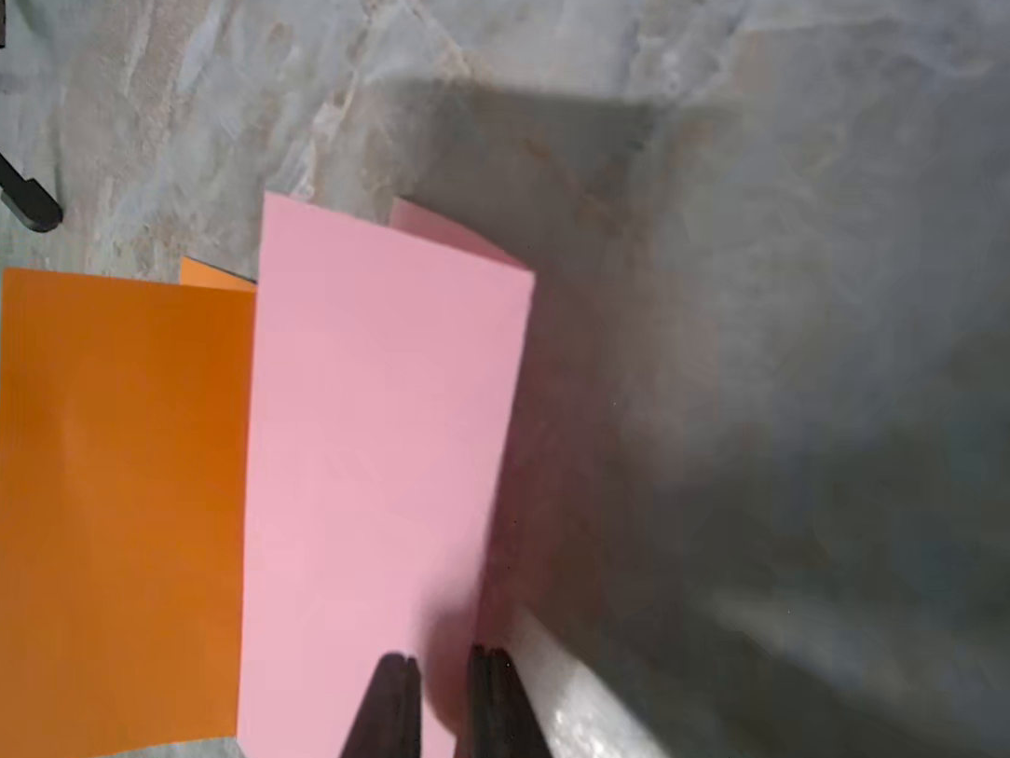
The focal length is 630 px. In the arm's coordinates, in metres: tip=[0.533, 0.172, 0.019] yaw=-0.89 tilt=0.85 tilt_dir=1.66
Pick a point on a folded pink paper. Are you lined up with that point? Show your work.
Folded pink paper: at (374, 424)
Spot straight below the gripper: (486, 672)
Gap right in the picture ~ -0.024 m
Gap up in the picture ~ 0.037 m
Picture right, in the arm's axes = (cos(yaw), sin(yaw)) = (cos(-0.89), sin(-0.89)) = (0.629, -0.777)
Picture up, in the arm's axes = (-sin(yaw), cos(yaw)) = (0.777, 0.629)
Move = gap right * picture right + gap up * picture up = -0.024 * (0.629, -0.777) + 0.037 * (0.777, 0.629) = (0.014, 0.042) m
Target = tip + move = (0.533, 0.172) + (0.014, 0.042) = (0.547, 0.214) m
Distance to move = sqrt(0.014**2 + 0.042**2) = 0.044 m
Lined up (within 0.02 m)? 0.044 >= 0.02, so no
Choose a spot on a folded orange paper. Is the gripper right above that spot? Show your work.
Folded orange paper: at (118, 511)
Spot straight below the gripper: (486, 672)
Gap right in the picture ~ -0.085 m
Gap up in the picture ~ 0.014 m
Picture right, in the arm's axes = (cos(yaw), sin(yaw)) = (cos(-0.89), sin(-0.89)) = (0.629, -0.777)
Picture up, in the arm's axes = (-sin(yaw), cos(yaw)) = (0.777, 0.629)
Move = gap right * picture right + gap up * picture up = -0.085 * (0.629, -0.777) + 0.014 * (0.777, 0.629) = (-0.043, 0.075) m
Target = tip + move = (0.533, 0.172) + (-0.043, 0.075) = (0.490, 0.247) m
Distance to move = sqrt((-0.043)**2 + 0.075**2) = 0.086 m
Lined up (within 0.02 m)? 0.086 >= 0.02, so no
